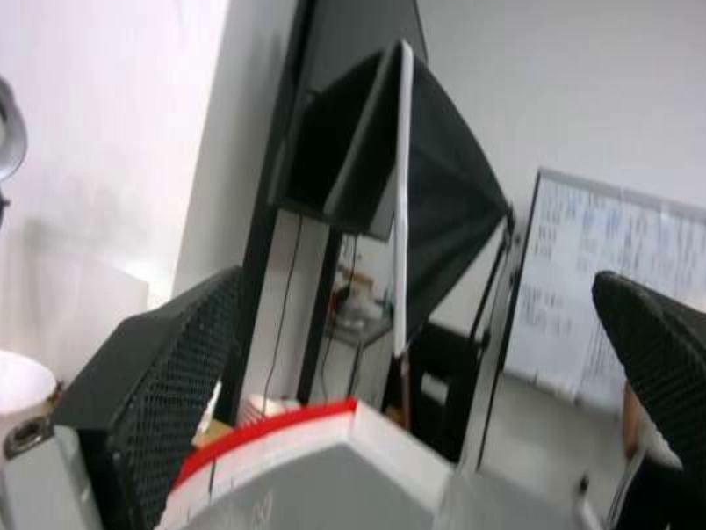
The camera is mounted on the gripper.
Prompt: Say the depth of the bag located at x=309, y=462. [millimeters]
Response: 322 millimeters from the camera.

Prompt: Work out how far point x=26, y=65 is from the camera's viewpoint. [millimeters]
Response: Looks like 897 millimeters.

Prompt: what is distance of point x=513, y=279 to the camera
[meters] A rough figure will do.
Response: The camera is 2.39 meters from point x=513, y=279.

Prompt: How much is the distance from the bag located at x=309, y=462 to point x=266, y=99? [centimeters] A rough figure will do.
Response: Around 76 centimeters, point to point.

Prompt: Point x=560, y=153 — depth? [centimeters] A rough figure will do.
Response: That's 234 centimeters.

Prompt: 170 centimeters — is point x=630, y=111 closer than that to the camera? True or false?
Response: false

